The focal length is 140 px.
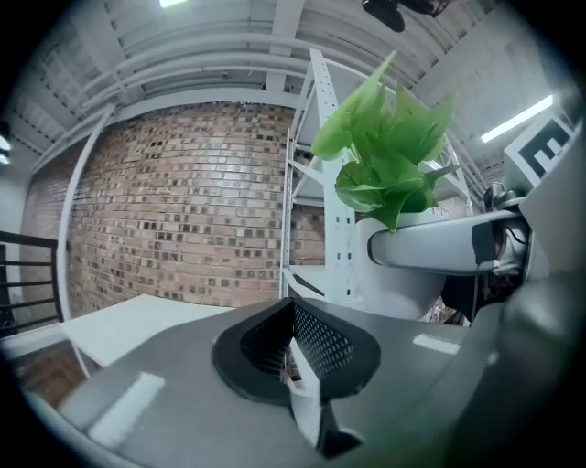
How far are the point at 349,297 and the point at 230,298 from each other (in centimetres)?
74.3

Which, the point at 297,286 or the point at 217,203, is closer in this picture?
the point at 297,286

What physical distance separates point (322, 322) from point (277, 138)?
114.7 centimetres

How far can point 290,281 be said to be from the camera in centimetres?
50.4

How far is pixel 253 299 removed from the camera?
75.1 centimetres

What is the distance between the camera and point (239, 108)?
0.89 metres

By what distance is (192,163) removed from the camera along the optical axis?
30.16 inches

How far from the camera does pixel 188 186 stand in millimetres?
745

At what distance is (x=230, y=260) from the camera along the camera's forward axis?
753 mm

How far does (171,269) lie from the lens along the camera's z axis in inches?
26.15

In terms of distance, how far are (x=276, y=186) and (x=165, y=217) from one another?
75.6 cm

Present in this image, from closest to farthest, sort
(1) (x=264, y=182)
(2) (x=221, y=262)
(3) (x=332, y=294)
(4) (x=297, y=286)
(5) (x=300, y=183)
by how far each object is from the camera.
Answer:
(3) (x=332, y=294), (4) (x=297, y=286), (5) (x=300, y=183), (2) (x=221, y=262), (1) (x=264, y=182)

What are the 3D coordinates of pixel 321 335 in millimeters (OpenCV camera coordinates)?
(17, 62, 71)

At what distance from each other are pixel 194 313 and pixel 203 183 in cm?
76.9

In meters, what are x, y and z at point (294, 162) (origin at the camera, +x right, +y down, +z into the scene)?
(0.005, -0.344, 0.632)

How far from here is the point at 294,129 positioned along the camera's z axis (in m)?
0.80

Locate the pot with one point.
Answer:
[404, 273]

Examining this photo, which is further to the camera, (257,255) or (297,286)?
(257,255)
